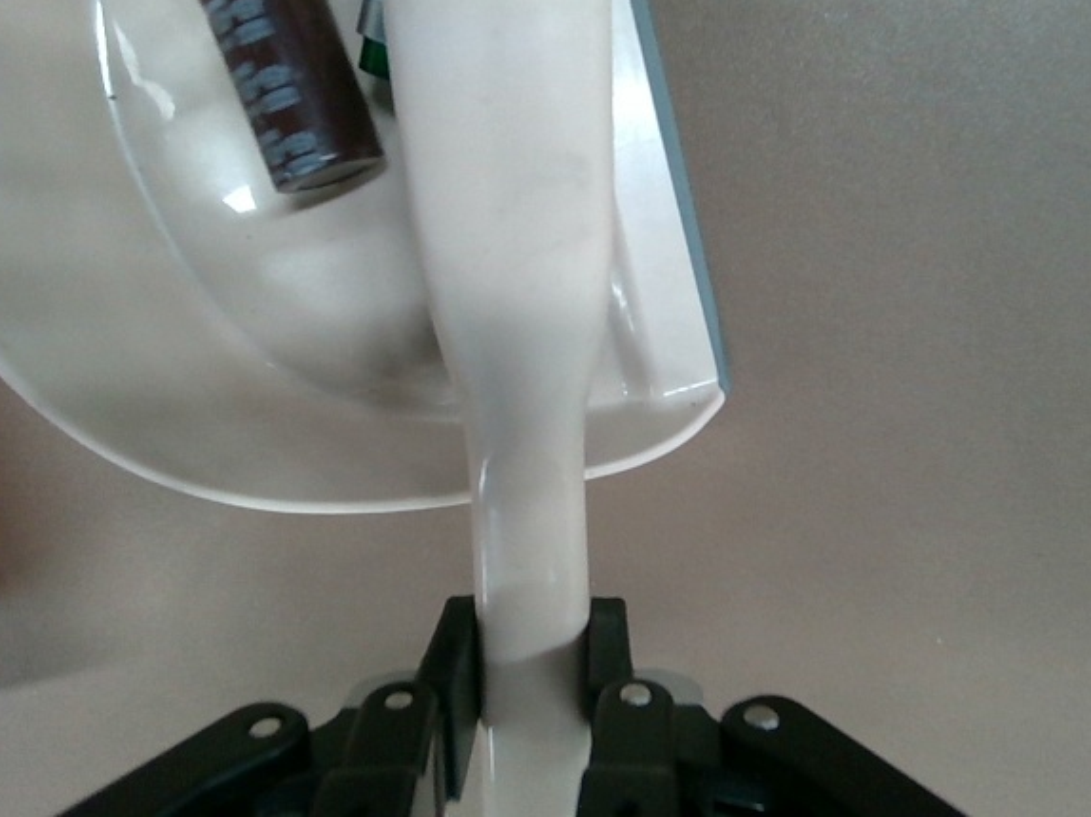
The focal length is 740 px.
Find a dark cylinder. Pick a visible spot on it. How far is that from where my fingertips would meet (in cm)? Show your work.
Where the fingertips would meet: pixel (537, 631), depth: about 16.4 cm
Dark cylinder: pixel (287, 76), depth: about 18.0 cm
Forward = object depth - fingertip depth = 18.0 - 16.4 = 1.6 cm
Right of the fingertips: about -6.3 cm
Down from the fingertips: about -13.0 cm
Distance = sqrt(forward^2 + right^2 + down^2) = sqrt(1.6^2 + (-6.3)^2 + (-13.0)^2) = 14.5 cm
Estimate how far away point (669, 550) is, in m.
0.226
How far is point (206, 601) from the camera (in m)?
0.259
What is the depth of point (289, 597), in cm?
25.3
